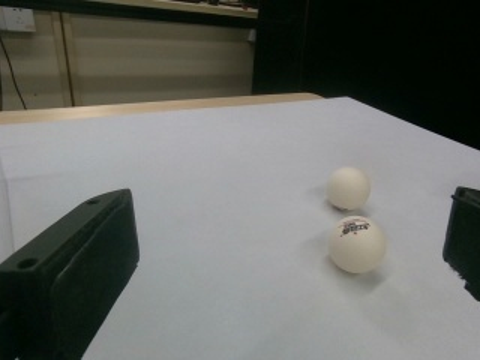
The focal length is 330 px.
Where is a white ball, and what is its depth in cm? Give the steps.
Pixel: (357, 239)
Edge pixels: (330, 244), (386, 244)
Apparent span = 386 - 330 = 56 px
Physical span: about 3.7 cm
Distance from the camera = focal length * physical span / apparent span = 330 * 3.7 / 56 = 21.8 cm
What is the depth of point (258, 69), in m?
1.460
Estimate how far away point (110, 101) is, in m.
1.486
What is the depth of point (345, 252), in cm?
21.7
